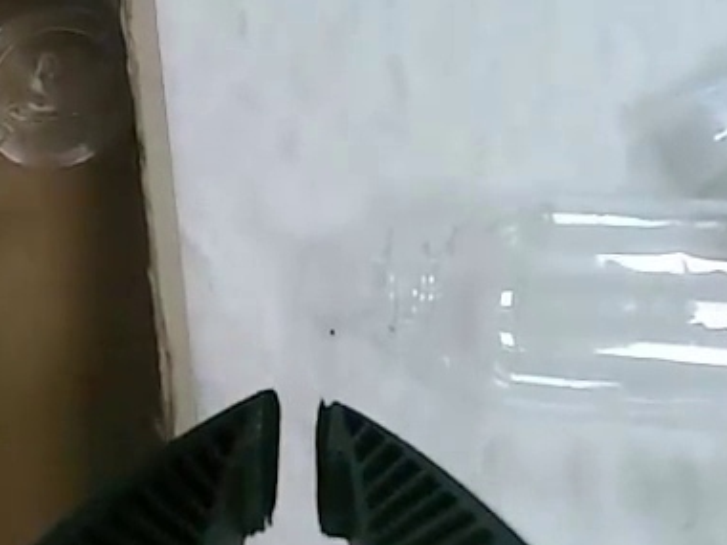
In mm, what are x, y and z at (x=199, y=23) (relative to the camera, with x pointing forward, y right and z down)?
(210, -39, -59)

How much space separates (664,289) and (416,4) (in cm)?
8.8

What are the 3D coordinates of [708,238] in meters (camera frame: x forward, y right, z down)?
(0.191, 0.075, -0.007)

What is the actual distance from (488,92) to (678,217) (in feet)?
0.166

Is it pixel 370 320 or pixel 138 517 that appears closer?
pixel 138 517

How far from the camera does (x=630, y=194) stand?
0.195 meters

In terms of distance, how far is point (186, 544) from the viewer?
10.1cm

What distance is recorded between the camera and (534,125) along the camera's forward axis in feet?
0.658

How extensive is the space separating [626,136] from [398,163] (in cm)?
5.2

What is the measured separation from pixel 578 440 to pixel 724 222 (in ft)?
0.192

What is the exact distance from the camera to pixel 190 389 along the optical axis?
0.578 feet

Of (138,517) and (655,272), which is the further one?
(655,272)

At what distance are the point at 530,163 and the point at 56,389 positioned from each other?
11.6 cm

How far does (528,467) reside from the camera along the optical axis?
176 millimetres

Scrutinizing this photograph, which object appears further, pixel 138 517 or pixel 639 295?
pixel 639 295

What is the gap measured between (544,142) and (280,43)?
0.217 ft

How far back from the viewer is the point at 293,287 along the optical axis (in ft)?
0.619

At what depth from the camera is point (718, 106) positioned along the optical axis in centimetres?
20.0

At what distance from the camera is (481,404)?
180mm

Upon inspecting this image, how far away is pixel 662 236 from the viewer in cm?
19.1

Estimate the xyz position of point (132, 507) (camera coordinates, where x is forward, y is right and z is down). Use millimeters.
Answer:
(104, -29, 29)
